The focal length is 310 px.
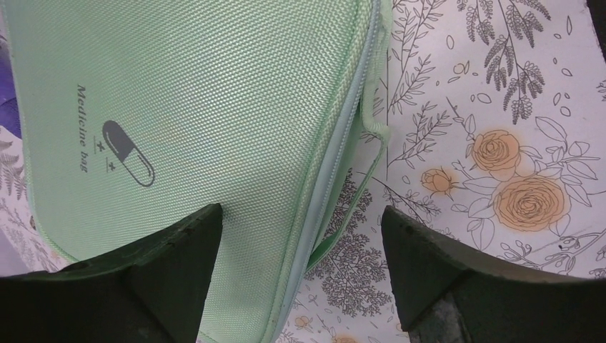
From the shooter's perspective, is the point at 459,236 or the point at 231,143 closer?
the point at 231,143

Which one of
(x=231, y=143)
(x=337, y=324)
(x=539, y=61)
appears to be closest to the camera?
(x=231, y=143)

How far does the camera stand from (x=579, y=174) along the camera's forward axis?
0.593ft

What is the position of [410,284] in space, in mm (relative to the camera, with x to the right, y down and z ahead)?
(38, 39, 108)

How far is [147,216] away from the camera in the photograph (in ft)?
0.587

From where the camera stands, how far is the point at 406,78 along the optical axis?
19.7 cm

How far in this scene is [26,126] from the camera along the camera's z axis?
20.8cm

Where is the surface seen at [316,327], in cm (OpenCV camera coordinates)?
(1.1, 14.8, 29.7)

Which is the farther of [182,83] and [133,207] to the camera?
[133,207]

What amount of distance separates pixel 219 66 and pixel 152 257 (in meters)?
0.089

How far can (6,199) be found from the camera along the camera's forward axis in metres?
0.431

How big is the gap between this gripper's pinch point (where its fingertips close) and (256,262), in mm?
36

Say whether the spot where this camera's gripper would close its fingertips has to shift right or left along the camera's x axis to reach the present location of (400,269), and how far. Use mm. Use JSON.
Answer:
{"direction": "right", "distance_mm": 40}

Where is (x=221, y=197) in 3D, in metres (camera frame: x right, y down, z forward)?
(-0.042, 0.011, 0.154)

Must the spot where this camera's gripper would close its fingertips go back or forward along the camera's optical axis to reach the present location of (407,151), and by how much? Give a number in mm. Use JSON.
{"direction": "forward", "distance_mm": 63}

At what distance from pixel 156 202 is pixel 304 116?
0.334ft

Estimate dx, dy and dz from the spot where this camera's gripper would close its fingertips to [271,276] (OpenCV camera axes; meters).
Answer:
(-0.015, 0.033, 0.008)

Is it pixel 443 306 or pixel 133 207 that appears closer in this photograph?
pixel 443 306

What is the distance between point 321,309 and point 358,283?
50 mm

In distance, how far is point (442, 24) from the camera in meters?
0.181

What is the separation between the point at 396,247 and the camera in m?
0.127

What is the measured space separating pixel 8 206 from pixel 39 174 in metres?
0.326

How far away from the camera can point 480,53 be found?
7.05 inches

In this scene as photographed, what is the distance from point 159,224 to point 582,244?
260 mm

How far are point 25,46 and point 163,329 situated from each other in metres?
0.202

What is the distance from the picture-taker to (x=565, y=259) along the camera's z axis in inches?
7.80

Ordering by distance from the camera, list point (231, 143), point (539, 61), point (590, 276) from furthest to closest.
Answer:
point (590, 276)
point (539, 61)
point (231, 143)
